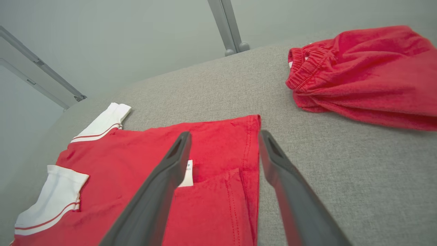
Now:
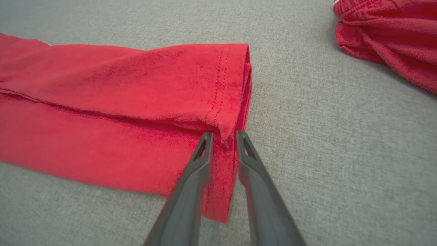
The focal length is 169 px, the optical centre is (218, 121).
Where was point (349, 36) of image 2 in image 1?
[304, 101]
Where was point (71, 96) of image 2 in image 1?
hidden
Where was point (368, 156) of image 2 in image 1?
[345, 198]
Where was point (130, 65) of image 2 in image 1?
hidden
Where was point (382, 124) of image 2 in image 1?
[349, 167]
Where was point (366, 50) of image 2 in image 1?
[321, 106]
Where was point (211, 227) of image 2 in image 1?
out of view
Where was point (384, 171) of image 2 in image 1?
[359, 206]
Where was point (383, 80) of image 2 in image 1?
[341, 127]
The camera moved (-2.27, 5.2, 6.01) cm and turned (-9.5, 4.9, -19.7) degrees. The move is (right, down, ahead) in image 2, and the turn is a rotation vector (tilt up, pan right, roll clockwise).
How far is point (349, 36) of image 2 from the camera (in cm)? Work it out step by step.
Match in image 1: (304, 101)
Lens distortion: small
Without the rotation = (304, 101) rotated by (9.5, -4.9, 19.7) degrees = (294, 101)
Shift in y = 101 - 36 = 65 px
Pixels from centre = 101 - 121 = -20 px
Depth = (focal length * move down - pixels from centre * move ahead) / shift = (169 * 5.2 - (-20) * 6.01) / 65 = (878.8 - (-120.2)) / 65 = 999 / 65 = 15.4 cm
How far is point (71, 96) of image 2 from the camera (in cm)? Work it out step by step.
Match in image 1: hidden, so can't triangulate
Depth by eye ~ 12.9 cm
